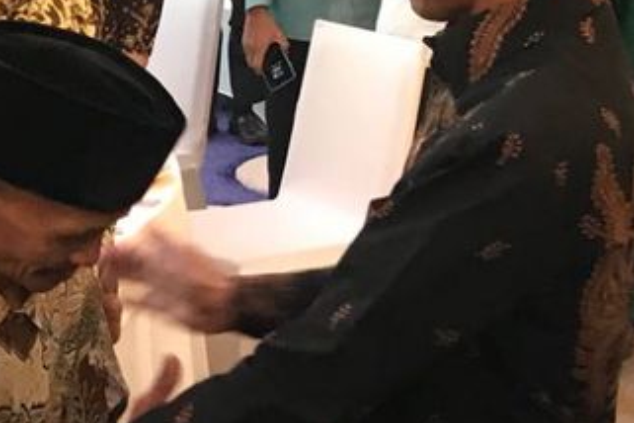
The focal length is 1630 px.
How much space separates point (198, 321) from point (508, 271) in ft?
1.65

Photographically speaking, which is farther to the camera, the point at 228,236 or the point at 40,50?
the point at 228,236

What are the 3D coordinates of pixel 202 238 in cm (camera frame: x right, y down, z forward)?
(-26, 6, 364)

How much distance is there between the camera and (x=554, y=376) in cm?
140

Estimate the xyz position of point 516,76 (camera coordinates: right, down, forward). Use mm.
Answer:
(165, -112, 1354)

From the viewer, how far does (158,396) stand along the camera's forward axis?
65.4 inches

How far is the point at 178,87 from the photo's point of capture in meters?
4.06

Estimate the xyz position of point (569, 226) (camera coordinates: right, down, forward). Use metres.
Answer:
(0.20, 0.01, 1.32)

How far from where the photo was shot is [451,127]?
4.46 feet

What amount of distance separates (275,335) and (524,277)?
21 cm

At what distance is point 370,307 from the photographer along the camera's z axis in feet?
4.29

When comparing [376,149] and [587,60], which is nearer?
[587,60]

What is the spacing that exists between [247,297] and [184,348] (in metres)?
1.23

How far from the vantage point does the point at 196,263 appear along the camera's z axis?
1745 mm

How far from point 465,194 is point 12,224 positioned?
39cm

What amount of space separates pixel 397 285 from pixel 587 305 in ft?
0.57

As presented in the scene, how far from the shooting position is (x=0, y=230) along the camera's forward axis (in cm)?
139

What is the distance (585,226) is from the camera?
133 cm

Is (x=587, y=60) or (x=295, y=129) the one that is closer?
(x=587, y=60)

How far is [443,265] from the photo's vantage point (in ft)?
4.25

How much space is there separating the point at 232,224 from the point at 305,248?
0.20m
